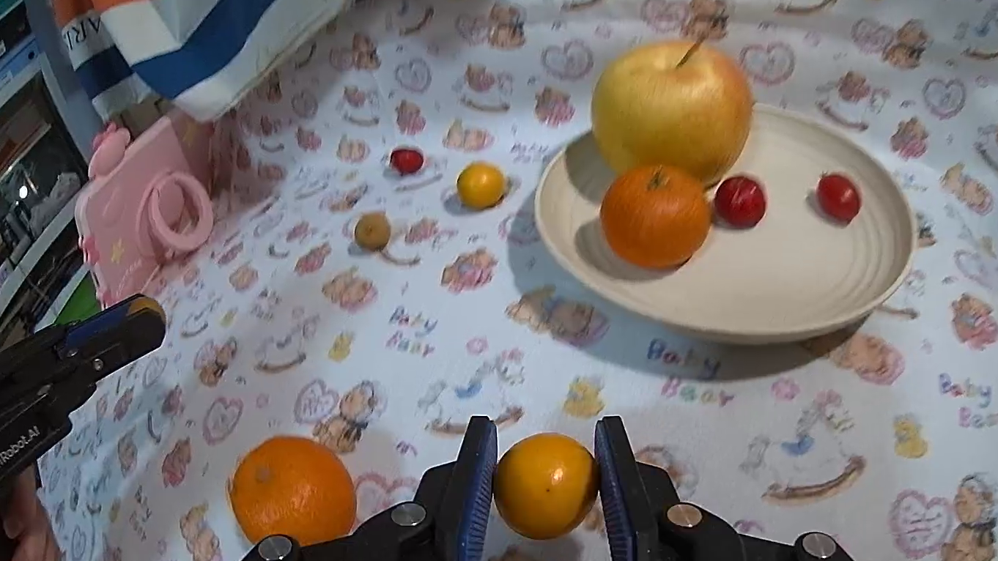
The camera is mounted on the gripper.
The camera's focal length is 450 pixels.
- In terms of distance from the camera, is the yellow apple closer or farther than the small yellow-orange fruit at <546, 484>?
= farther
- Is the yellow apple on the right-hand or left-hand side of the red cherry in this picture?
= right
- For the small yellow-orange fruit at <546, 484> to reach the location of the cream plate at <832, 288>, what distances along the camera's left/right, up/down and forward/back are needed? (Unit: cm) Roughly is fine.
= 13 to the right; 5 up; 7 forward
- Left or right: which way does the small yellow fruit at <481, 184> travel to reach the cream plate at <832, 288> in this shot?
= right
